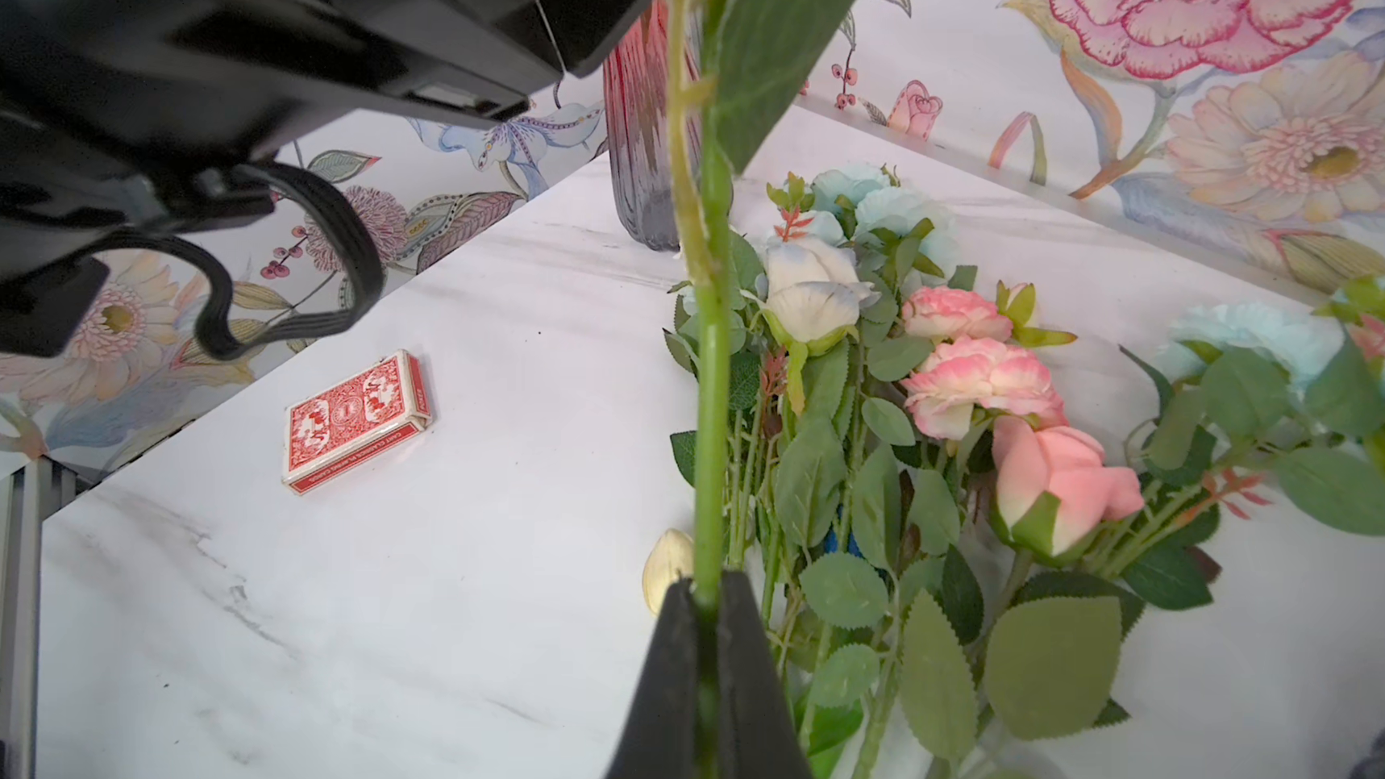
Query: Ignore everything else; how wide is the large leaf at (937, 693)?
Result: About 2.9 centimetres.
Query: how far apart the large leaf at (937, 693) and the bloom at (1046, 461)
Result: About 10.7 centimetres.
